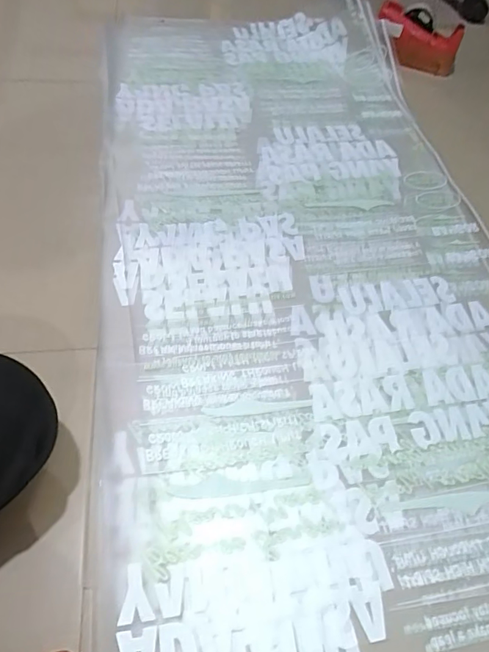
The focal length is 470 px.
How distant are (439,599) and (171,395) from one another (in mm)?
353

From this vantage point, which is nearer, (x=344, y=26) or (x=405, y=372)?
(x=405, y=372)

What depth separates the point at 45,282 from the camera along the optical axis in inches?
24.65

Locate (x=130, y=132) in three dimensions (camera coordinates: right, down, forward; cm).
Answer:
(-20.4, -34.7, 83.6)

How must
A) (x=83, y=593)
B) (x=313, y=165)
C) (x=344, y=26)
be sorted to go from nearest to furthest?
(x=83, y=593) → (x=313, y=165) → (x=344, y=26)

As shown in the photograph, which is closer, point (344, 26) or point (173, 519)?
point (173, 519)

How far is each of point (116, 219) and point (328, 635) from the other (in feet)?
1.930

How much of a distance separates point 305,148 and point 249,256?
28.4cm

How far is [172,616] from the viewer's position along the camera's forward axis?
0.445 meters

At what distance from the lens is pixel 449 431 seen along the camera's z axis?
57.6 centimetres

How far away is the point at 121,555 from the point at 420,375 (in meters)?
0.413

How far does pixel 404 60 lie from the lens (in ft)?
3.297

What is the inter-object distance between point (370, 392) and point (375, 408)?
2.1cm

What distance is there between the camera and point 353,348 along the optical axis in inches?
24.78

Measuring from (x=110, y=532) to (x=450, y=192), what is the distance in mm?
751

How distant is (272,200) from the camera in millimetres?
774

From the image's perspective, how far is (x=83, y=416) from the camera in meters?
0.551

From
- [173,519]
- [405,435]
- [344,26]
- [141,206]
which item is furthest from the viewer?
[344,26]

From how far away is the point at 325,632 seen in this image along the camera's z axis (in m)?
0.454

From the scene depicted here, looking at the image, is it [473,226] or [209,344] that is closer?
[209,344]

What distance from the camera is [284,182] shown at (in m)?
0.807

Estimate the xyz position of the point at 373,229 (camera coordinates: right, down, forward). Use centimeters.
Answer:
(20.8, -15.5, 75.8)

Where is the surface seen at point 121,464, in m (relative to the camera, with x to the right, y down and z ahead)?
(-0.135, 0.152, 0.518)
